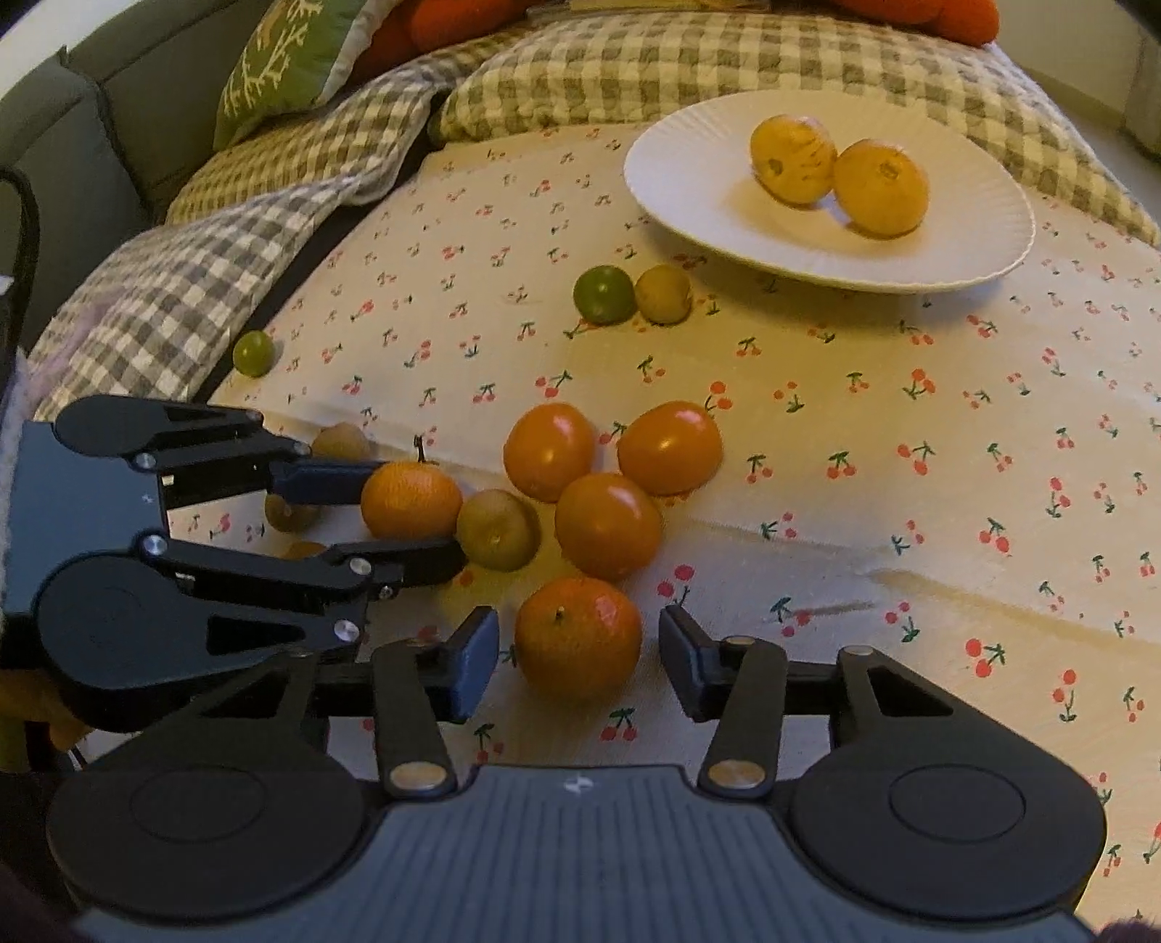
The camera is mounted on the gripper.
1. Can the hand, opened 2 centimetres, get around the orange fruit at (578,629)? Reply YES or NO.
NO
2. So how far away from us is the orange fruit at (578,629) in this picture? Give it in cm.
~13.1 centimetres
